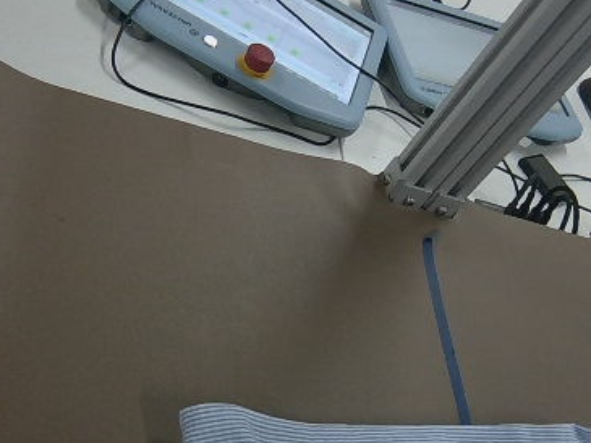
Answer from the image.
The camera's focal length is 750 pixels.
Measured from the camera, the closer of the aluminium post near (531, 50) and pixel (34, 293) is pixel (34, 293).
The z-distance from the camera to pixel (493, 366) is 54.9 cm.
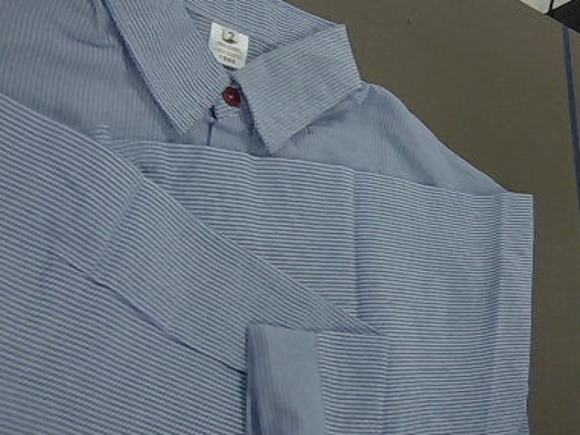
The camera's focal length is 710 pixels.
Measured from the camera, the closer of the collar label near (226, 49) and pixel (66, 146) is pixel (66, 146).
The z-distance from the camera to pixel (221, 303) is 39.6 cm.
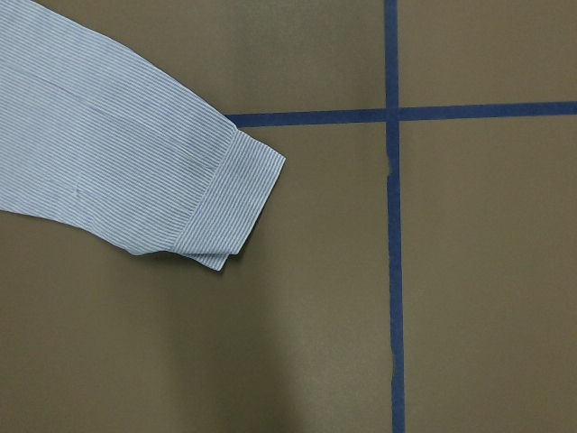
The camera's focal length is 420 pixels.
The z-distance from the camera to the table near (225, 361) is 33.1 cm.
